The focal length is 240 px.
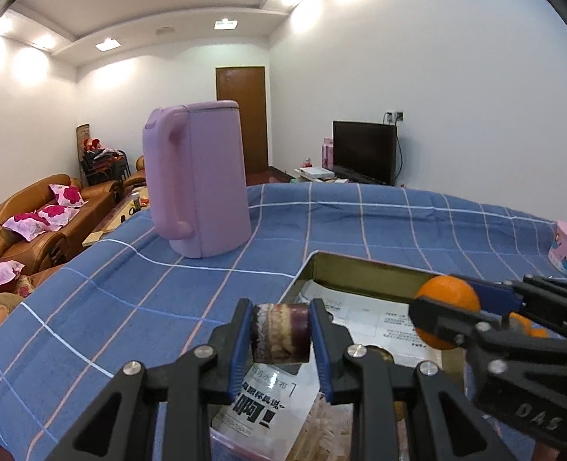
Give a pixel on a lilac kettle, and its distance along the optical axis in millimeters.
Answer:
(198, 181), 292 millimeters

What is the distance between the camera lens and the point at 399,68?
4.277ft

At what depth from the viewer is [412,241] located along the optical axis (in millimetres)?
354

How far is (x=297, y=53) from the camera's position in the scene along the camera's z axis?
8.711 feet

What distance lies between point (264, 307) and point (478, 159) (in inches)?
56.81

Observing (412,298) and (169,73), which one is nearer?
(412,298)

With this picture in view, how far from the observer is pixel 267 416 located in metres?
0.128

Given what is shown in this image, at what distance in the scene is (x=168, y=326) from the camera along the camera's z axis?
0.673ft

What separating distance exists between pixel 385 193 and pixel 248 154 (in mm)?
4163

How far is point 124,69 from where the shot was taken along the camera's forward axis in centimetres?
276.0

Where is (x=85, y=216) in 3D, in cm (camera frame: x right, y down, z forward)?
(-192.9, -17.6, 176.7)

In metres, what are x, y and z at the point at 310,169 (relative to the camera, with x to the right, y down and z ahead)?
(0.268, -0.601, 2.302)

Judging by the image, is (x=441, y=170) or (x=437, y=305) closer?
(x=437, y=305)

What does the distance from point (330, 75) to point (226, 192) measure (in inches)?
97.39

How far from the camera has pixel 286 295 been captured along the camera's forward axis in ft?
0.631

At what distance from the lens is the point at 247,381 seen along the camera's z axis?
5.82 inches

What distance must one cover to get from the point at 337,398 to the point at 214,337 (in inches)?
2.07

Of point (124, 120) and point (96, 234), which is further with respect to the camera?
point (124, 120)
